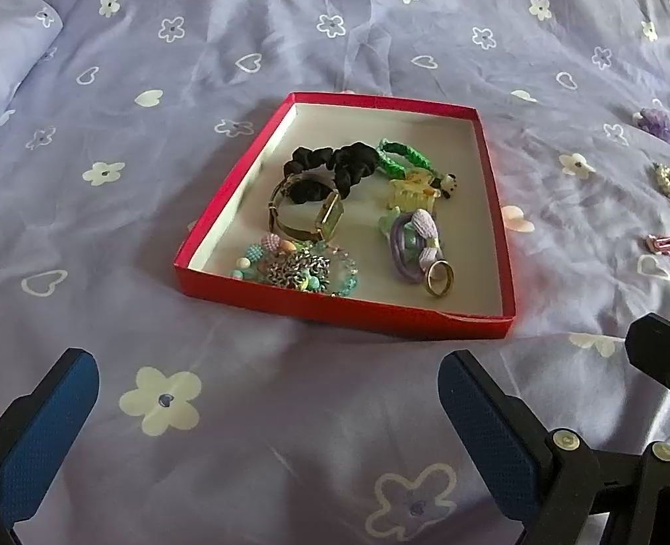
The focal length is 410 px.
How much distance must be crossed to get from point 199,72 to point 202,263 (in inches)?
13.46

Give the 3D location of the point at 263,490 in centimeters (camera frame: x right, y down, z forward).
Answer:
(-2.8, 9.7, 16.0)

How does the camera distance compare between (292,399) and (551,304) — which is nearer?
(292,399)

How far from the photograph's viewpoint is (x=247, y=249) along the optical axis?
28.8 centimetres

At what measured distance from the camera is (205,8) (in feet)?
1.567

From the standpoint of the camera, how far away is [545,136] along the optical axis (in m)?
0.409

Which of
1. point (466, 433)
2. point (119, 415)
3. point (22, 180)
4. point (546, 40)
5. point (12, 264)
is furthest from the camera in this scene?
point (546, 40)

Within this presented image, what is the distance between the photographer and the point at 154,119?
16.02 inches

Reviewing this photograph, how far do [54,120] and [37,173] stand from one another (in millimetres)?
124

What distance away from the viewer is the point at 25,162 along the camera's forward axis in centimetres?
34.6

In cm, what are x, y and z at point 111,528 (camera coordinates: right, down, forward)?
(-9.5, 12.1, 13.9)

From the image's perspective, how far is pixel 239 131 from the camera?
397 millimetres

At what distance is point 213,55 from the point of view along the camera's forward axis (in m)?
0.491

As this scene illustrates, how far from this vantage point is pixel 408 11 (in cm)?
52.4

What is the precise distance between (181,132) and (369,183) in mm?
209

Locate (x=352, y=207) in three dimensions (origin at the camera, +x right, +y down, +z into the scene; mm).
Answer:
(15, -52, 326)

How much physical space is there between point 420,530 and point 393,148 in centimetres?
31.6

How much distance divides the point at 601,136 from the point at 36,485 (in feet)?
1.901

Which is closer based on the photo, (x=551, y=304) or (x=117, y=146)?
(x=551, y=304)

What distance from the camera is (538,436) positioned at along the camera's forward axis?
0.075m

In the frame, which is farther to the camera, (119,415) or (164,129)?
(164,129)

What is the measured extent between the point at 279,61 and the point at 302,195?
10.78 inches

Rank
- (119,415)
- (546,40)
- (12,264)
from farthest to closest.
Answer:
(546,40) > (12,264) > (119,415)
